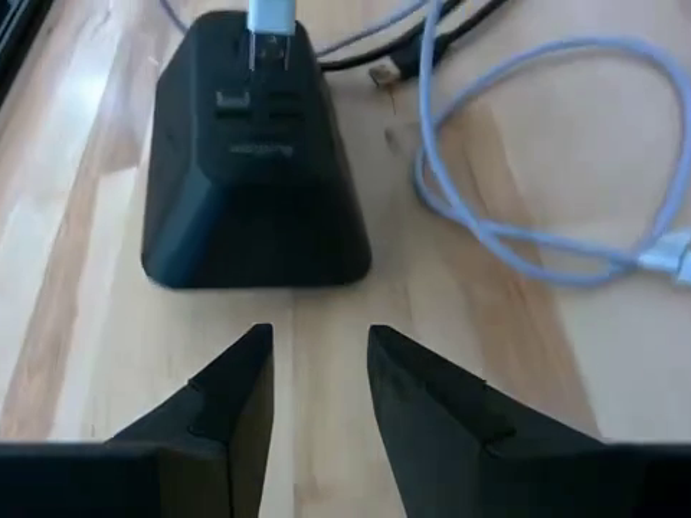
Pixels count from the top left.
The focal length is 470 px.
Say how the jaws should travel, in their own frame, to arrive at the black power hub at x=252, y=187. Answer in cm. 1.8 centimetres to the left, 2.8 centimetres up and 4.8 centimetres forward
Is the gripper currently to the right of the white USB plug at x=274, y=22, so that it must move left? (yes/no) Yes
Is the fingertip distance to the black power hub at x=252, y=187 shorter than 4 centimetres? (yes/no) No
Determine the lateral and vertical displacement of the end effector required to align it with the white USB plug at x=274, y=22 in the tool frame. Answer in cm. 1.2 centimetres to the left and 7.8 centimetres up
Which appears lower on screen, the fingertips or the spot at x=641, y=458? The spot at x=641, y=458
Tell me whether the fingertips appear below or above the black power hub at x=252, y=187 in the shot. Below
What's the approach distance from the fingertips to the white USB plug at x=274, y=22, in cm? 7.8 centimetres
